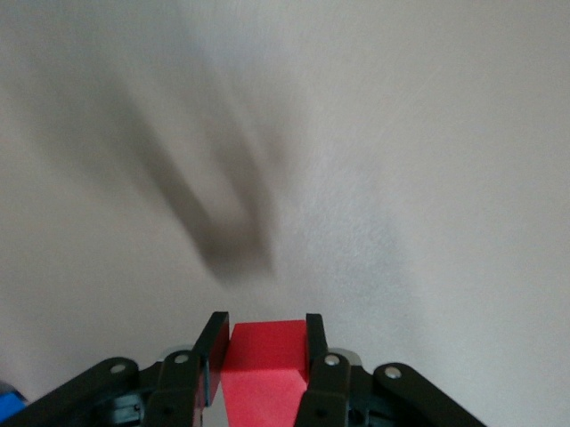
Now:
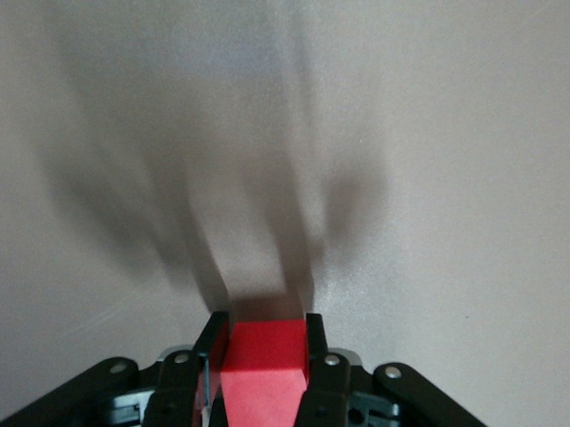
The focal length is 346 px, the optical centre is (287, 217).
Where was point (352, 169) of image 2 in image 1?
[296, 250]
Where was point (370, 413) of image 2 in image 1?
on the gripper
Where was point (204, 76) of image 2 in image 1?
[188, 224]
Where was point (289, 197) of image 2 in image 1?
[262, 276]
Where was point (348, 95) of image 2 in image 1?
[280, 211]
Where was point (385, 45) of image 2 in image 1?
[292, 179]
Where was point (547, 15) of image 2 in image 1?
[386, 137]
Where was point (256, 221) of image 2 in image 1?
[246, 295]
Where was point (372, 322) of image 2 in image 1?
[343, 335]
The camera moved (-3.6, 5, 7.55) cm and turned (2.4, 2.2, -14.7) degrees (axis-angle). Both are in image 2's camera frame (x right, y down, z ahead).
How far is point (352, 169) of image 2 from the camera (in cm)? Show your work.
In image 1: (296, 250)
Lens distortion: small
Corrected for the turn = (296, 250) rotated by (-2.4, -2.2, 14.7) degrees = (272, 264)
Disparity in y = 264 − 169 = 95 px
Pixels from centre = 264 − 217 = 47 px
Depth = (focal length × move down − pixels from centre × move ahead) / disparity = (346 × 5 − 47 × 7.55) / 95 = (1730 − 354.85) / 95 = 1375.15 / 95 = 14.5 cm
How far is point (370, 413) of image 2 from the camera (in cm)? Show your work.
In image 1: it moves with the camera, so can't triangulate
Depth by eye ≈ 10.5 cm
